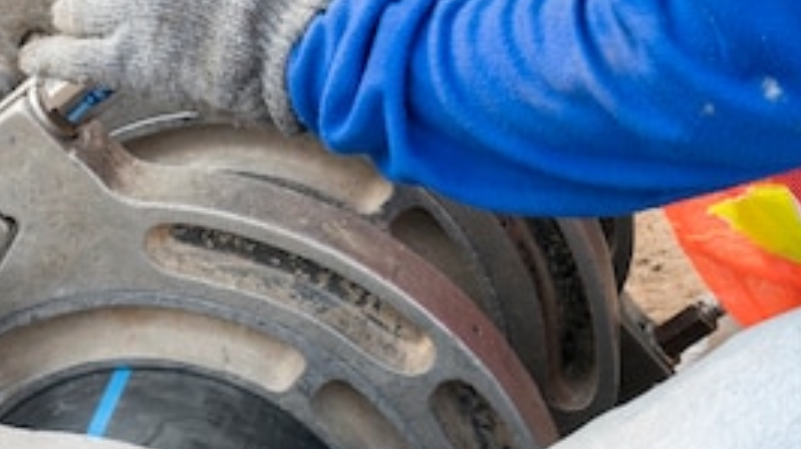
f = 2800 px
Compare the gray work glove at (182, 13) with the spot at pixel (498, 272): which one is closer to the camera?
The gray work glove at (182, 13)
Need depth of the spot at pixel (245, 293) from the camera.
About 138.2 centimetres
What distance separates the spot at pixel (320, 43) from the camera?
About 122.6 centimetres
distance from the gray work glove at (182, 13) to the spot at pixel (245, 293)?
About 18.8 centimetres
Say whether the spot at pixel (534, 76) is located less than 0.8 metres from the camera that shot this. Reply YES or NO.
NO
